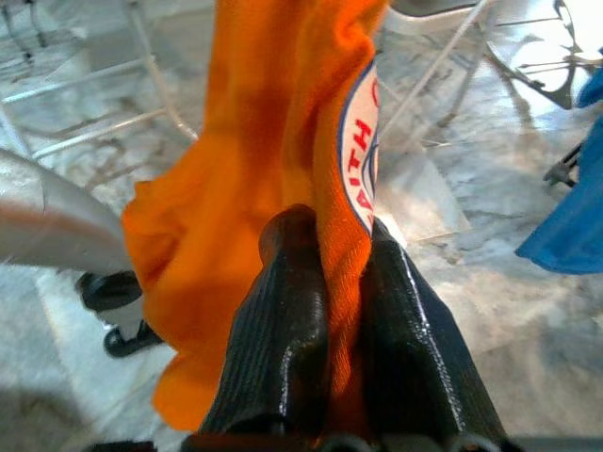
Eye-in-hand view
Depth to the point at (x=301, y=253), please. The distance from the camera to the point at (x=301, y=253) is 0.064 meters.
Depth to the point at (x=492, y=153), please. The distance from the camera to the point at (x=492, y=153) is 1.193 meters.
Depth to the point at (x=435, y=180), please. The distance from the camera to the point at (x=435, y=180) is 1.110 meters.
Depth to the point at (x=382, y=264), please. The distance from the camera to the point at (x=382, y=264) is 0.064 meters.
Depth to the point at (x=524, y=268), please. The distance from the camera to the point at (x=524, y=268) is 0.980 meters.
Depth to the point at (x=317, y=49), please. The distance from the camera to the point at (x=317, y=49) is 0.066 meters.
